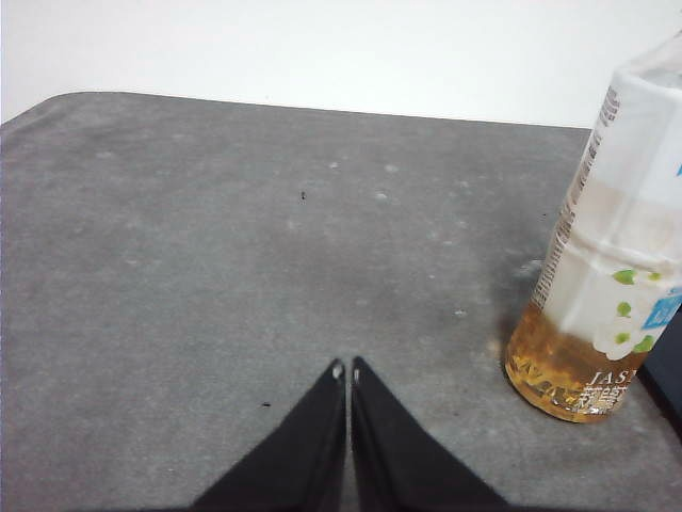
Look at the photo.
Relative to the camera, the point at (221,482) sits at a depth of 7.2 cm.
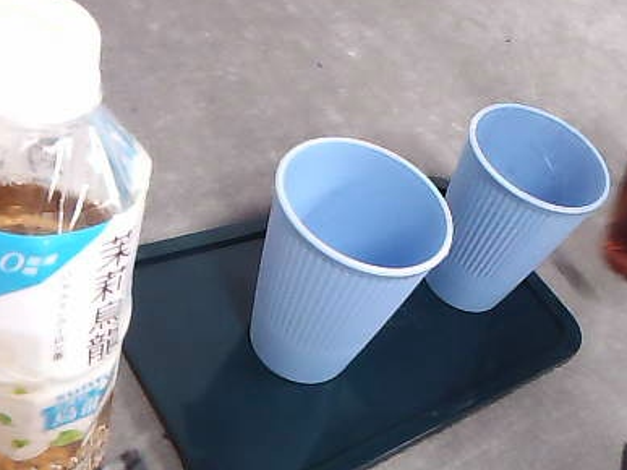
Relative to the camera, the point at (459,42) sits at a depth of 67.2 cm.
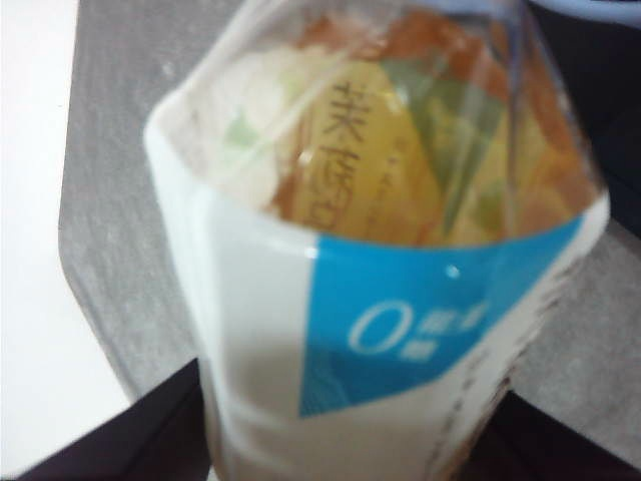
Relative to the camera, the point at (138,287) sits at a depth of 56.8 cm.
